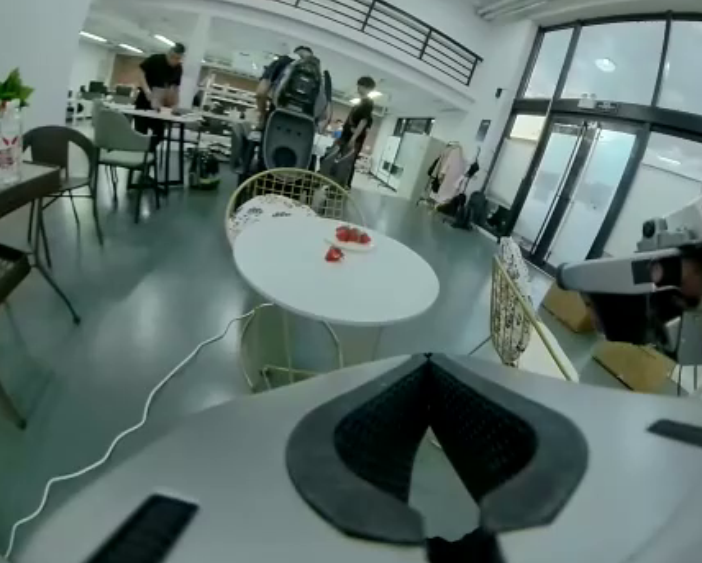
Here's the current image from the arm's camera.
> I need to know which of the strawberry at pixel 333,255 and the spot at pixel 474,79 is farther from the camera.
the spot at pixel 474,79
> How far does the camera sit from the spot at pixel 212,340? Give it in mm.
1123 millimeters
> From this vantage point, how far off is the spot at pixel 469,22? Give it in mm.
2919 millimeters
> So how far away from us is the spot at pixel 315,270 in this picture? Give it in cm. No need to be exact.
53 centimeters
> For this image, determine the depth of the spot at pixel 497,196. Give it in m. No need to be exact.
3.69 meters
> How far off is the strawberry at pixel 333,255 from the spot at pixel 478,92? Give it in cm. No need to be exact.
536 centimeters
